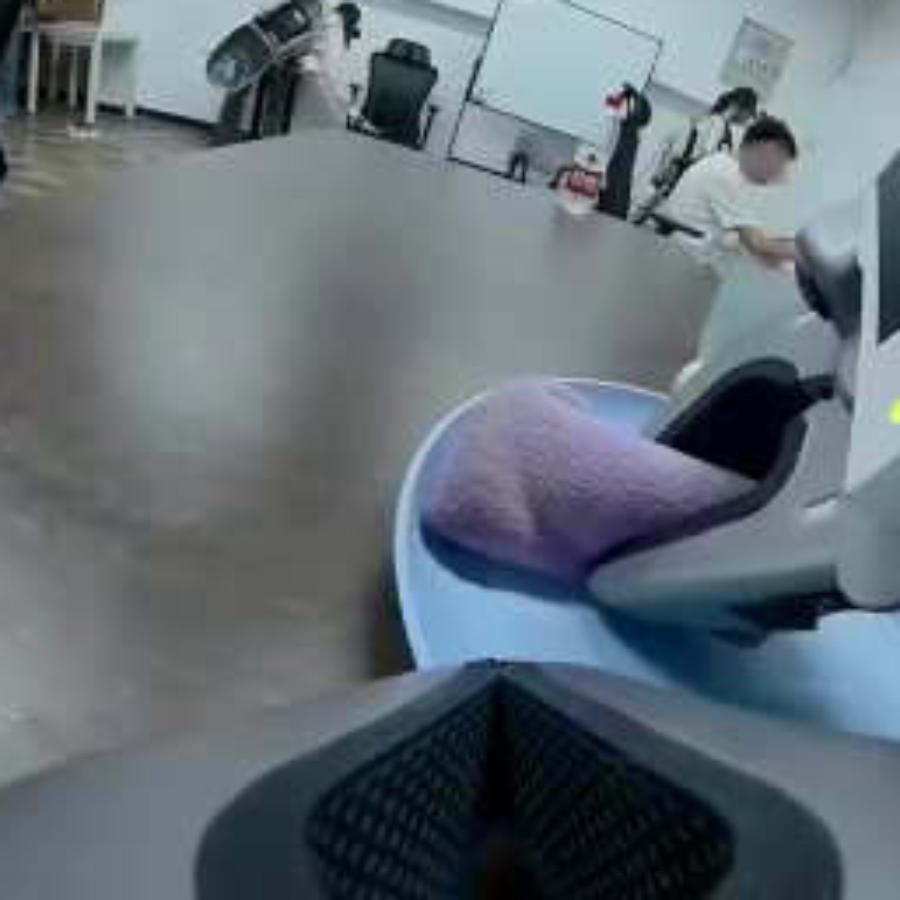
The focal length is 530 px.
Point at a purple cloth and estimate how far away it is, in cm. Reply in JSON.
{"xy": [544, 488], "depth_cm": 16.0}
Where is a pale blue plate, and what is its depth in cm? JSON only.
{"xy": [863, 677], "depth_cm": 17.9}
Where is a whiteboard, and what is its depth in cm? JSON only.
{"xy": [562, 61], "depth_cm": 371.3}
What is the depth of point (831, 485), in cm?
10.8
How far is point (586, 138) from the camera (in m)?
3.97
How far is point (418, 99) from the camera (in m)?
3.81
